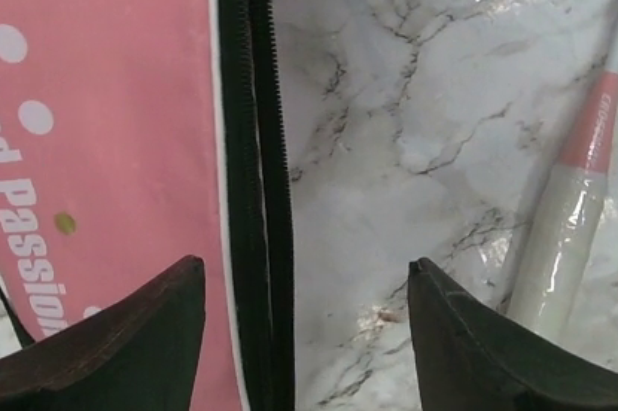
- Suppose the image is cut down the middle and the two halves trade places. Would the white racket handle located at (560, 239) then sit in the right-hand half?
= no
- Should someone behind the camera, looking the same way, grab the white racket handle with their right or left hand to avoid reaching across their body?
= right
